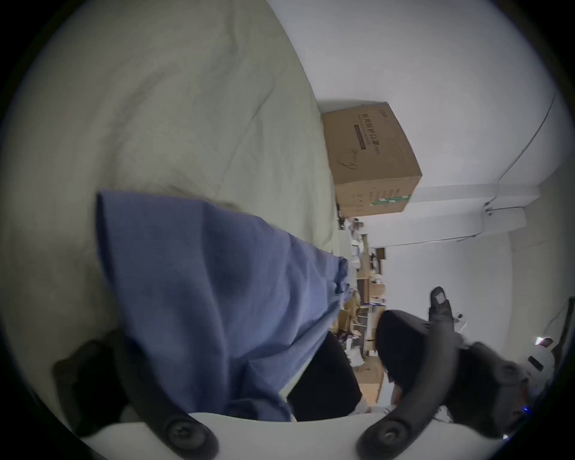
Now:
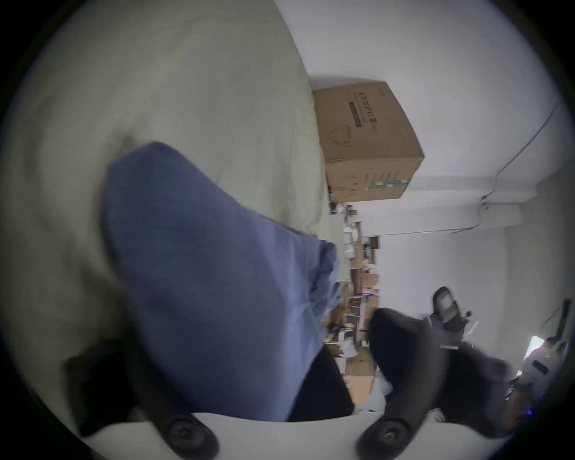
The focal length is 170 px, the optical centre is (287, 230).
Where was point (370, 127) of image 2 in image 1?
[373, 149]
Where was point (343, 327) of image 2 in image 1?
[351, 334]
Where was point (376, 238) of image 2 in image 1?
[382, 249]
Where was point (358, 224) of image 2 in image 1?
[364, 236]
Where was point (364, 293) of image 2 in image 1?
[371, 303]
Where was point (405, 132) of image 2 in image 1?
[405, 153]
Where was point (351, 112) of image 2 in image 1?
[356, 135]
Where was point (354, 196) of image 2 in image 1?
[360, 211]
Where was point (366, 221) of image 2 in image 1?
[371, 234]
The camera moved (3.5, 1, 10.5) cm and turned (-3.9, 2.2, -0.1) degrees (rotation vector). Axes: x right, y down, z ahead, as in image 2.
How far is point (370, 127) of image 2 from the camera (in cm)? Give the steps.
In image 1: (373, 149)
Lens distortion: too large to triangulate
Estimated depth ≈ 66.8 cm
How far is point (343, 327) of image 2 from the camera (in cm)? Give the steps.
In image 1: (351, 334)
Lens distortion: too large to triangulate
Estimated depth ≈ 124.9 cm
